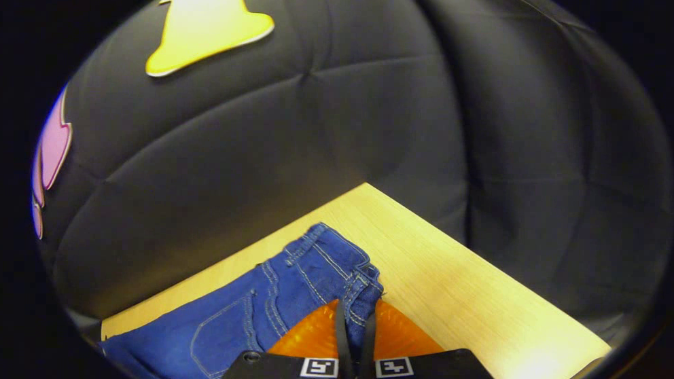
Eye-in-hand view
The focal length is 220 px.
Query: Tell me if the spot at pixel (378, 341) is beyond 4.6 cm from the camera.
A. No B. Yes
Result: B.
Query: Tell me if the spot at pixel (397, 333) is beyond 14 cm from the camera.
A. No B. Yes
Result: A.
Query: Tell me if the spot at pixel (369, 343) is beyond 4 cm from the camera.
A. No B. Yes
Result: B.
Query: Tell me if the spot at pixel (450, 358) is beyond 10 cm from the camera.
A. No B. Yes
Result: A.
